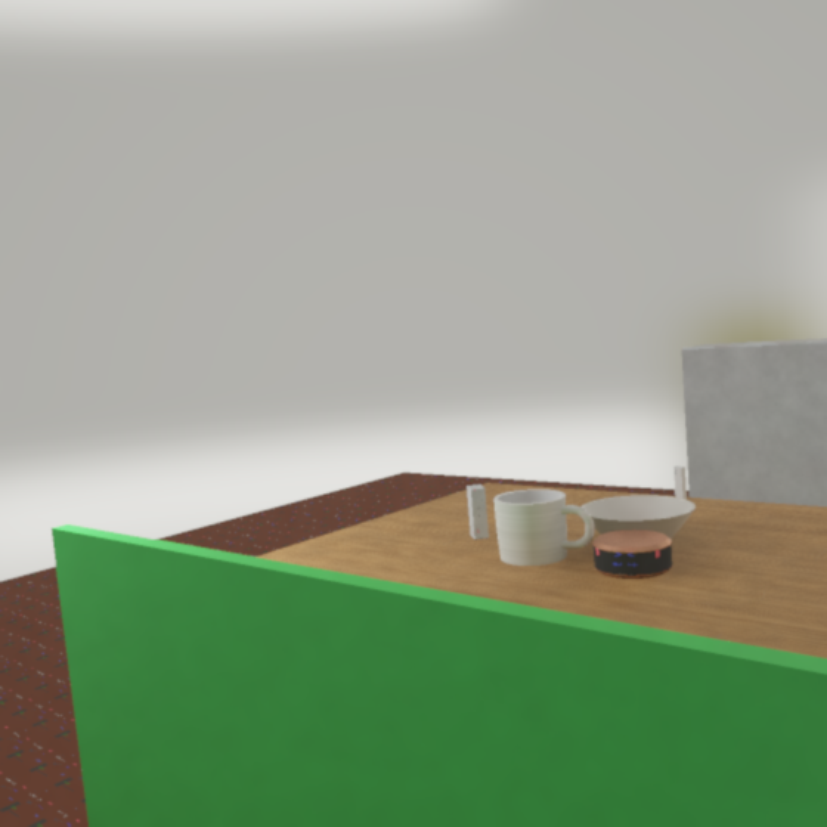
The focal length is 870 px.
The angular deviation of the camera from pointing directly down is 84°.
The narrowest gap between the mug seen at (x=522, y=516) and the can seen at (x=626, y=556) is 0.9 centimetres.
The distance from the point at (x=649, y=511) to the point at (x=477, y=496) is 22.2 centimetres.
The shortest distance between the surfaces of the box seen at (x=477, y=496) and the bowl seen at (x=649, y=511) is 12.8 centimetres.
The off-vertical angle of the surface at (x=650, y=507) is 37°.
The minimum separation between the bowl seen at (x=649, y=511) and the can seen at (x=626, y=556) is 1.0 centimetres.
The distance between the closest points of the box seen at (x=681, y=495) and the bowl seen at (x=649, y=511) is 16.9 centimetres.
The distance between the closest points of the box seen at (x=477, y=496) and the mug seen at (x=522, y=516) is 7.4 centimetres.
